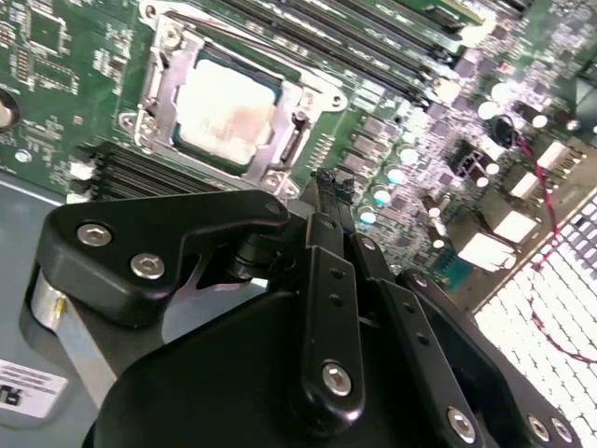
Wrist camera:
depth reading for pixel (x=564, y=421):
8.2cm.
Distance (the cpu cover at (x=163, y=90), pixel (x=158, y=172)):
4.7cm.
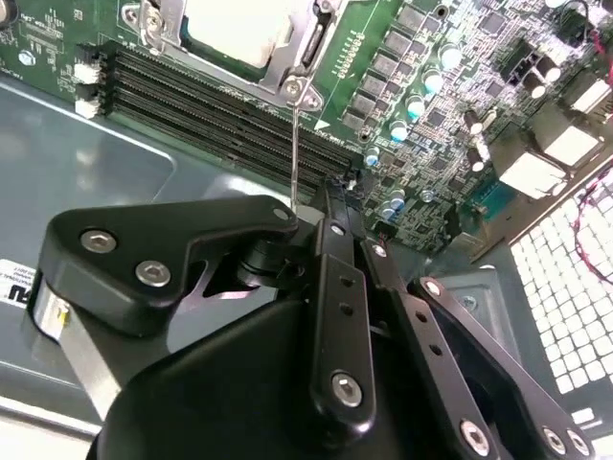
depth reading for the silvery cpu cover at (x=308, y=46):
16.9cm.
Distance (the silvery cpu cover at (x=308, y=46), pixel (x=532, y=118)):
11.0cm.
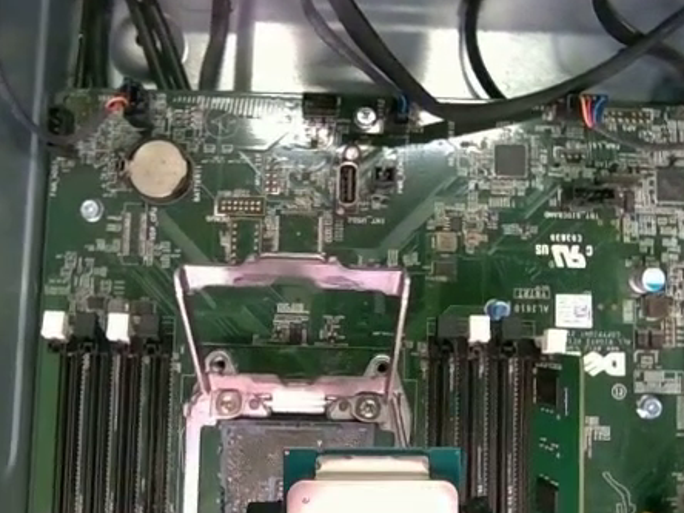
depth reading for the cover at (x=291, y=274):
20.9cm.
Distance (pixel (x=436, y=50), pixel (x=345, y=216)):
7.7cm.
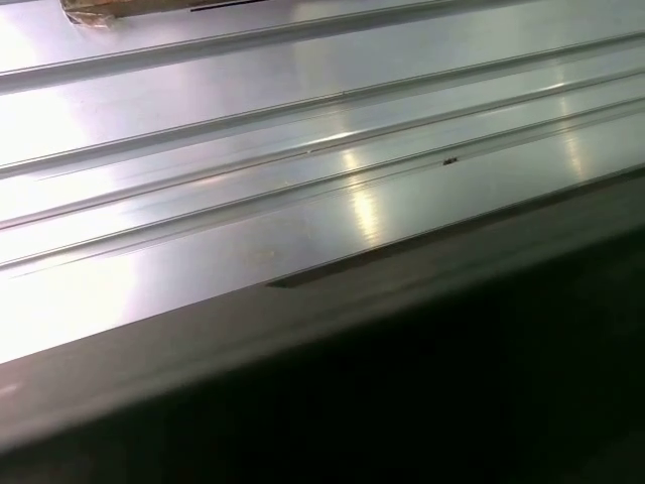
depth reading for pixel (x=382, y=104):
20.8cm.
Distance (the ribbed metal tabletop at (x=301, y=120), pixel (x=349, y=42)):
4.8cm.
